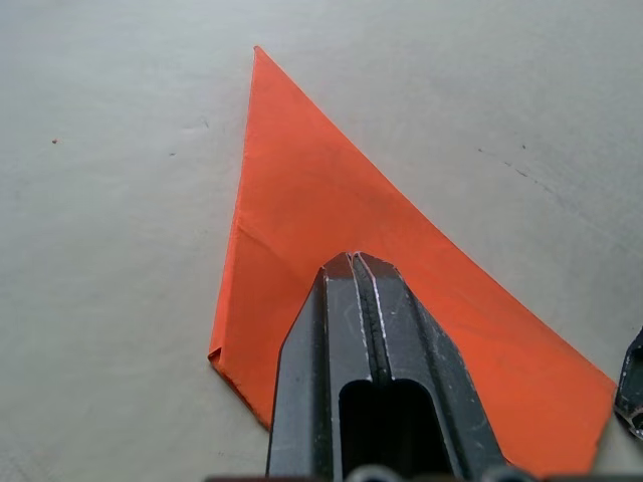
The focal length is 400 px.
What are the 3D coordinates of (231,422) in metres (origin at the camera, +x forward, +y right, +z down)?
(0.083, -0.019, 0.038)

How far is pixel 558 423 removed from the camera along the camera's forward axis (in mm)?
92

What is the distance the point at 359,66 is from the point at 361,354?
12.4cm

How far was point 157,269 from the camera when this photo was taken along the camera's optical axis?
0.09 metres

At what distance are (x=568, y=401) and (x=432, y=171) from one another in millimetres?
76

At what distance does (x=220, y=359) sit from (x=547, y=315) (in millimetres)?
91

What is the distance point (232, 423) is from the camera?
8.2cm

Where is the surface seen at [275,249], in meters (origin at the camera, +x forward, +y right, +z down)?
(0.102, -0.012, 0.003)

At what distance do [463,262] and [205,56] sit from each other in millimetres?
110

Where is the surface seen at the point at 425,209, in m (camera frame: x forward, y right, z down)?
(0.123, 0.032, -0.009)

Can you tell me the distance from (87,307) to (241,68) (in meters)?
0.09

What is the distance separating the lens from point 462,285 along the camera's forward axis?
0.359ft

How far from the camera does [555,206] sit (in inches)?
5.36

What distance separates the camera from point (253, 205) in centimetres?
10.7

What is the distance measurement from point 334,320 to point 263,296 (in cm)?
3.4

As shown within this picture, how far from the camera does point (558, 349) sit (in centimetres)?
10.5

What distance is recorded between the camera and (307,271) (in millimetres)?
100

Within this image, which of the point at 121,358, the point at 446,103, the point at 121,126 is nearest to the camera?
the point at 121,358

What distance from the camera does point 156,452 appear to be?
0.08 meters

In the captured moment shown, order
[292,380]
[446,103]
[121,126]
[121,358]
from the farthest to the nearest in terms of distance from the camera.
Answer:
1. [446,103]
2. [121,126]
3. [121,358]
4. [292,380]

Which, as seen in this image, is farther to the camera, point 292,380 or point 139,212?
point 139,212

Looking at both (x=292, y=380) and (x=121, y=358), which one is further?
(x=121, y=358)
